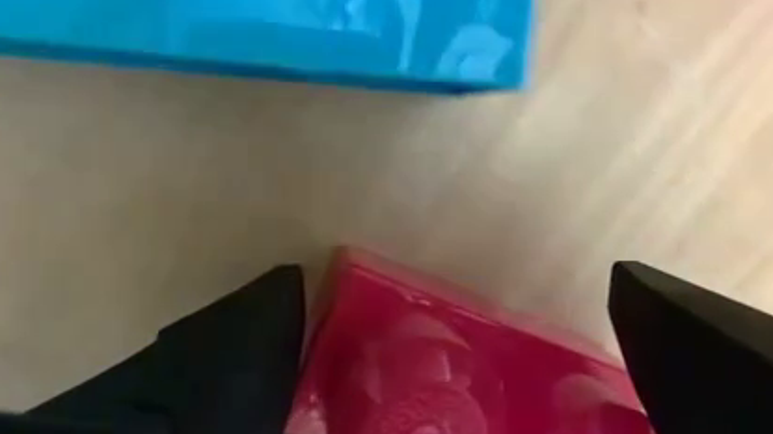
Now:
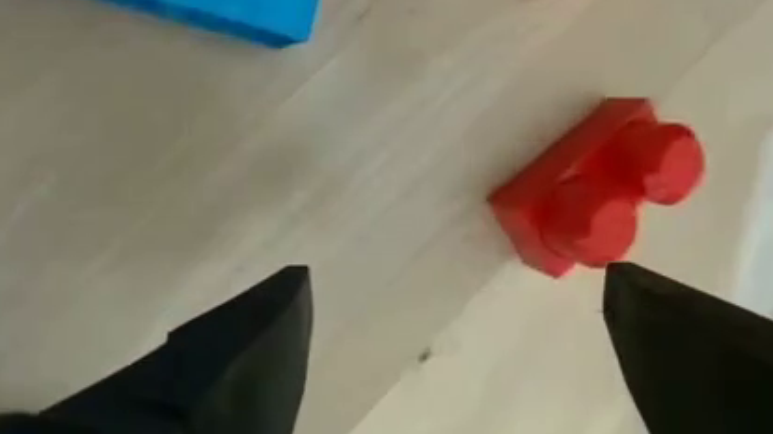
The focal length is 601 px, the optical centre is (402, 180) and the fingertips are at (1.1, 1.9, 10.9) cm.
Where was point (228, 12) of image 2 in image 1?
[386, 69]
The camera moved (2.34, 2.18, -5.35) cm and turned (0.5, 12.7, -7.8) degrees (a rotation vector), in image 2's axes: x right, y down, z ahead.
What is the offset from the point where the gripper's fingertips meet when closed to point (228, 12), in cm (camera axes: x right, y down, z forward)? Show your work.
Match in image 1: (386, 69)
Lens distortion: small
Without the rotation = (386, 69) rotated by (-0.5, -12.7, 7.8) degrees = (266, 61)
Disparity in y = 61 - 12 = 49 px
Pixels from centre = 61 - 180 = -119 px
Depth = (focal length * move down - pixels from centre * move ahead) / disparity = (601 * 2.18 - (-119) * (-5.35)) / 49 = (1310.18 - 636.65) / 49 = 673.53 / 49 = 13.7 cm
Right of the camera = (x - centre x) * depth / focal length = (228 - 402) * 13.7 / 601 = -4.0 cm
Down from the camera = (y - centre y) * depth / focal length = (12 - 180) * 13.7 / 601 = -3.8 cm
From the fingertips = (right, down, depth) - fingertips = (-4.0, -3.8, 13.7) - (1.1, 1.9, 10.9) = (-5.1, -5.7, 2.8) cm
Between the fingers? no
